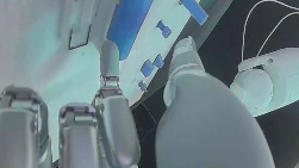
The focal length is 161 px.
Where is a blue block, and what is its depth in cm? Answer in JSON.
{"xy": [129, 18], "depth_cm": 12.3}
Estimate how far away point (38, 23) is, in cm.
9.5
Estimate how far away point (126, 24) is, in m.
0.13
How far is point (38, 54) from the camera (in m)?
0.11
